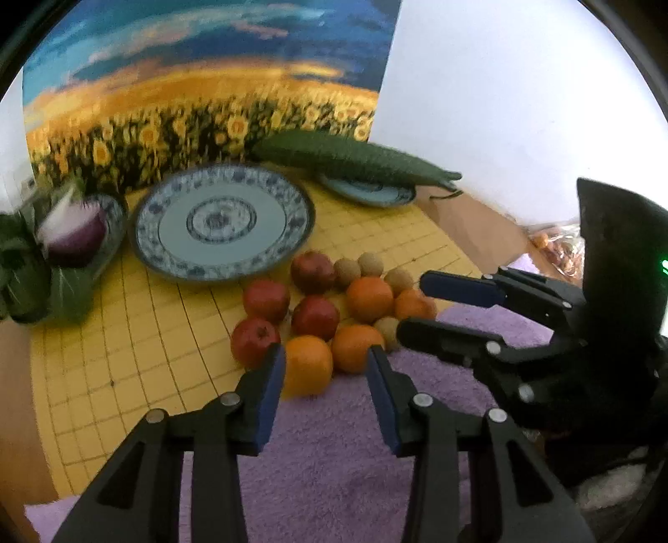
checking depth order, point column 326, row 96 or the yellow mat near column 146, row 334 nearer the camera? The yellow mat near column 146, row 334
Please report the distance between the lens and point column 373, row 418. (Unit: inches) Around 5.6 in
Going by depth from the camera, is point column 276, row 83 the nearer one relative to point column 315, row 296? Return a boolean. False
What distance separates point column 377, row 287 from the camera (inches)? Around 7.0 in
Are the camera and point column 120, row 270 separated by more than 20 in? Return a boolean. False
